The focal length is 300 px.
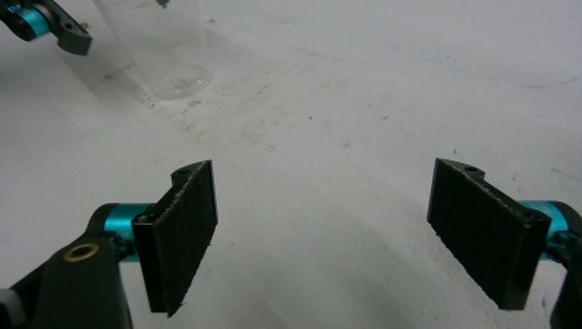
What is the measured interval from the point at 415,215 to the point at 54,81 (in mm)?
294

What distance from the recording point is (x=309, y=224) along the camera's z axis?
0.442 feet

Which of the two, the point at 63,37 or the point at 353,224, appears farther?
the point at 63,37

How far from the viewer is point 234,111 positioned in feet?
0.65

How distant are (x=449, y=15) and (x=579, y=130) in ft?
0.52

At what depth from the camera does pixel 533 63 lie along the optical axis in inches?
8.01

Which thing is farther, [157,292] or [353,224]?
[353,224]

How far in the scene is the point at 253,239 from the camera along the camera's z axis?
0.13 meters

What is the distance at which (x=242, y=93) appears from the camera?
21.1 cm

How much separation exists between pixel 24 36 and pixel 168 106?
85 mm

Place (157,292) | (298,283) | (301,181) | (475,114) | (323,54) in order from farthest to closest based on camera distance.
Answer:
(323,54), (475,114), (301,181), (298,283), (157,292)

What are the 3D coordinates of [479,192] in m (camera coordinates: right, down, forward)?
(0.048, 0.007, 0.075)

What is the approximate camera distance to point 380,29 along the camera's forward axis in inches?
10.18

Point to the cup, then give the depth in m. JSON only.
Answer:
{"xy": [169, 47], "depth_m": 0.189}

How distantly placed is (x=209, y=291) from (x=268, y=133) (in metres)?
0.09

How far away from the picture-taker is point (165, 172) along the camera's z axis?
0.17 metres

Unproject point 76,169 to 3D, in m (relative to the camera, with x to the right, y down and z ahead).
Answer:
(-0.126, 0.003, 0.173)

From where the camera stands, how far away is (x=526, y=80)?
0.19 meters
